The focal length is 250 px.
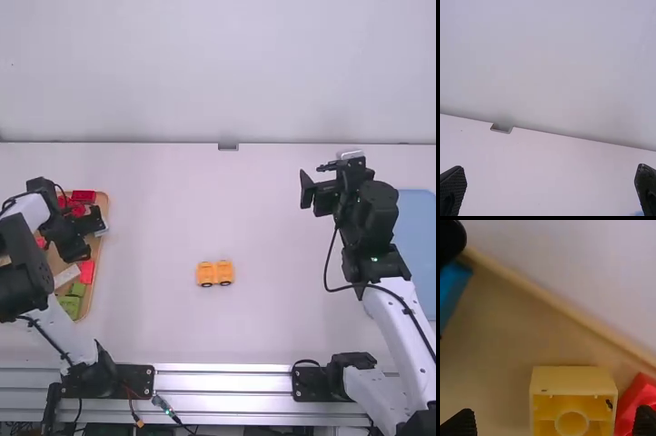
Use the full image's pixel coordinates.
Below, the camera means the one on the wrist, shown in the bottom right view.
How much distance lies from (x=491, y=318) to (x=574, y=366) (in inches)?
1.64

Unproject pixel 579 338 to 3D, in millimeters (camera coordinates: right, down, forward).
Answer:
(14, 4, 109)

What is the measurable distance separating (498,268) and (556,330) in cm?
3.5

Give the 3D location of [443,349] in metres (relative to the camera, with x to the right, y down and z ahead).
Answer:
(-0.047, 0.010, 0.113)

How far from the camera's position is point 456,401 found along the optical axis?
0.403 feet

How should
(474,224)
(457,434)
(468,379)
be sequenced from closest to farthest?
(457,434), (474,224), (468,379)

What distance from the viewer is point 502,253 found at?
0.10 metres

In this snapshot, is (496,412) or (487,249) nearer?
(487,249)

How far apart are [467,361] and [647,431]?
0.08 meters

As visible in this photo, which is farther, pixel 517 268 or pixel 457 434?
pixel 517 268

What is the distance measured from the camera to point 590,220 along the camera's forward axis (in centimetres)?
9.5

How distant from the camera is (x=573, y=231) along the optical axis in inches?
3.83

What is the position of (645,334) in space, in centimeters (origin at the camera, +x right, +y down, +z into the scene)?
(4.3, 0.3, 11.0)

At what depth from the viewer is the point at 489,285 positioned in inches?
4.06

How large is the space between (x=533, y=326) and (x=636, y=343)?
0.05 meters

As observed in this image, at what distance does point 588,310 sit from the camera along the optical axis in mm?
107

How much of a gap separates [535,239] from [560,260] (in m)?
0.01

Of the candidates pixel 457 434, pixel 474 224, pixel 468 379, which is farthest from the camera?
pixel 468 379

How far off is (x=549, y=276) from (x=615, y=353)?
0.147 ft

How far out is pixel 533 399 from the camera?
0.299 feet

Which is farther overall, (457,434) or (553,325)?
(553,325)

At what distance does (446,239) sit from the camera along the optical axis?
74 millimetres

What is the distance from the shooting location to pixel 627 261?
100 millimetres
